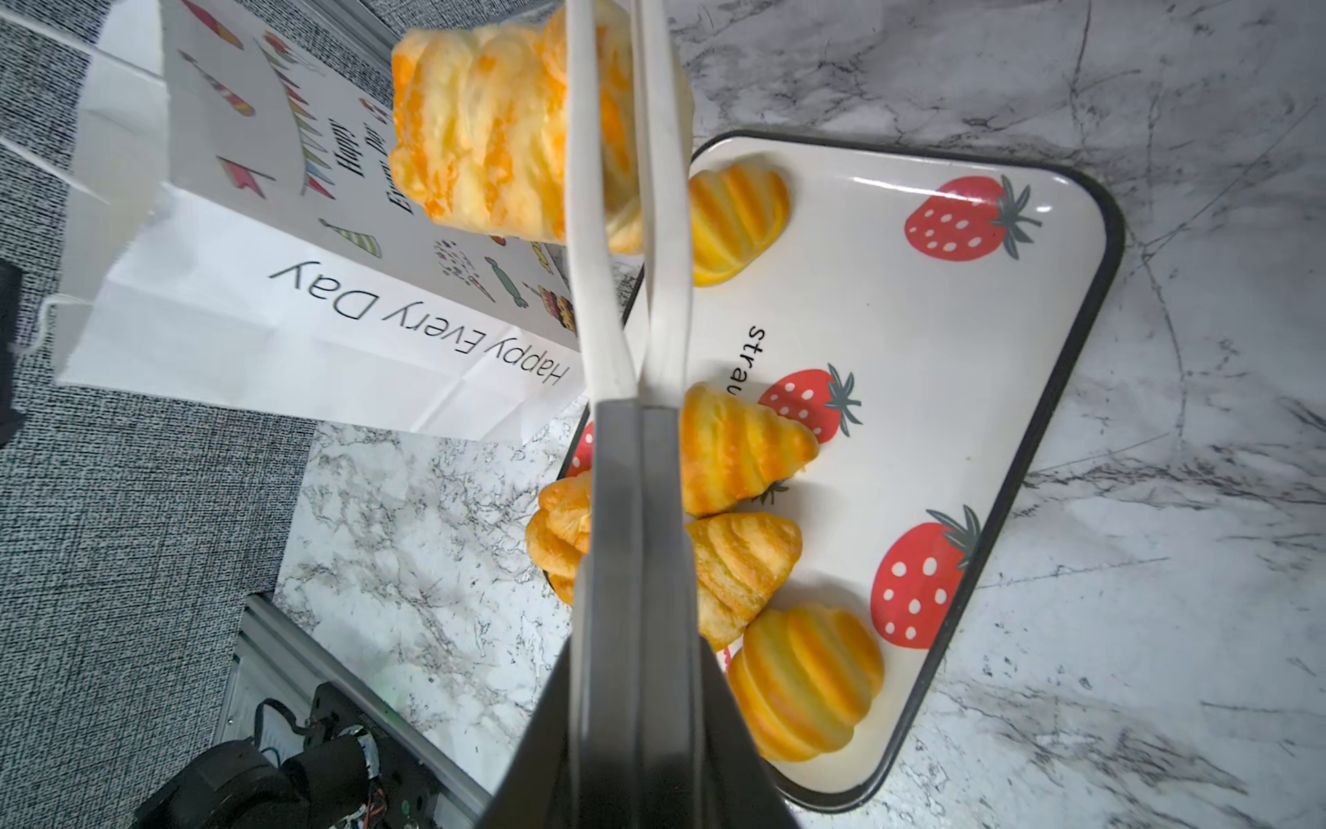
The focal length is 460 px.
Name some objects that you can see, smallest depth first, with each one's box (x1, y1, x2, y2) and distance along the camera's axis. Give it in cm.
1. white paper bag: [52, 0, 584, 442], 18.2 cm
2. white strawberry tray: [689, 133, 1122, 812], 27.6 cm

